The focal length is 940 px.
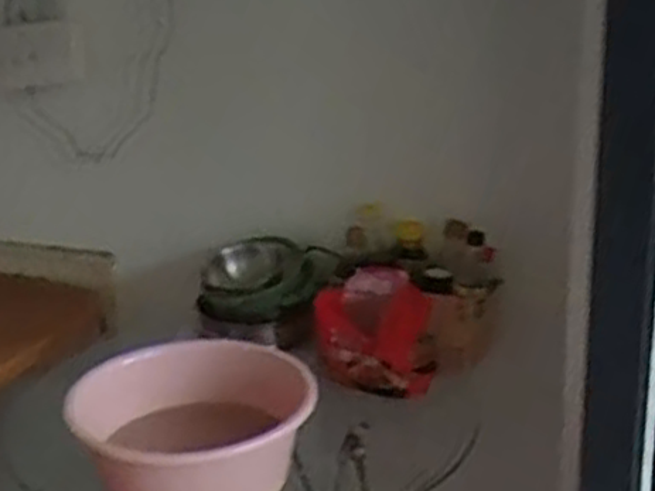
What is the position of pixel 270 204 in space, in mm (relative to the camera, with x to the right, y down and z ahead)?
(-110, -80, 1826)

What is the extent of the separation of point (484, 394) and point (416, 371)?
18.9 centimetres

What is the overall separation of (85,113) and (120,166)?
0.120 m

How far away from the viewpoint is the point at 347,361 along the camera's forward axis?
1.527m

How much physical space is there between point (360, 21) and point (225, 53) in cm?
45.3

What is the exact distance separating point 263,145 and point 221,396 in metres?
0.504

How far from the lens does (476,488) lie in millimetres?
1500

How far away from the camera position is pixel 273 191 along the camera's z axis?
180.0 cm

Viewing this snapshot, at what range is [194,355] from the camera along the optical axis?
138.7 cm

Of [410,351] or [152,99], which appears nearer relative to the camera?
[410,351]

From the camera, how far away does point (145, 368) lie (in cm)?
136.2

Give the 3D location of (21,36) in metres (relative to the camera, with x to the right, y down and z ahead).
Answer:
(-0.566, -0.388, 1.747)

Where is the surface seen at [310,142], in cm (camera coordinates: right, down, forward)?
(-3.0, -18.4, 167.6)

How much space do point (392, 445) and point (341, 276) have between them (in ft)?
1.118

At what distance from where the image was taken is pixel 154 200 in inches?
73.22

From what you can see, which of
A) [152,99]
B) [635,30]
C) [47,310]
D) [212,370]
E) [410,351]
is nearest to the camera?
[635,30]

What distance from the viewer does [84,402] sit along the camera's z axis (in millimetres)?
1330

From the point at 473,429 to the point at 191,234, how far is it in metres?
0.756

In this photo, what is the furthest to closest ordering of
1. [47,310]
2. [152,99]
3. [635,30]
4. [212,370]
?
[47,310]
[152,99]
[212,370]
[635,30]

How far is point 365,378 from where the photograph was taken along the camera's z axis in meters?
1.532

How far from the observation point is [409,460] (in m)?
1.460

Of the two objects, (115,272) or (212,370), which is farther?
(115,272)

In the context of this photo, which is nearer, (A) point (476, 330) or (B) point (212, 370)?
(B) point (212, 370)
